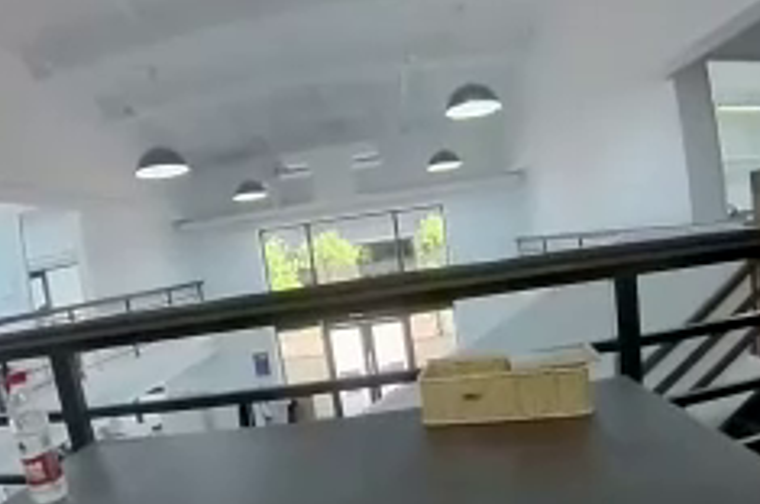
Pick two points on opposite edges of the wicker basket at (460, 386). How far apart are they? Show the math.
Physical size ≈ 29.9 cm
Edge pixels: (422, 391), (590, 387)
Apparent size = sqrt((590 - 422)^2 + (391 - 387)^2) = 168 px
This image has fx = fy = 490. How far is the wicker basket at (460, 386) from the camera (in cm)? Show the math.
Depth = focal length * physical size / apparent size = 490 * 29.9 / 168 = 87.2 cm
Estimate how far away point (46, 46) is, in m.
3.821
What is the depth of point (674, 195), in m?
3.761
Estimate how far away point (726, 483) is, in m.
0.526
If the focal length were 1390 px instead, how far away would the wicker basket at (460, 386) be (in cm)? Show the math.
Depth = focal length * physical size / apparent size = 1390 * 29.9 / 168 = 247.4 cm
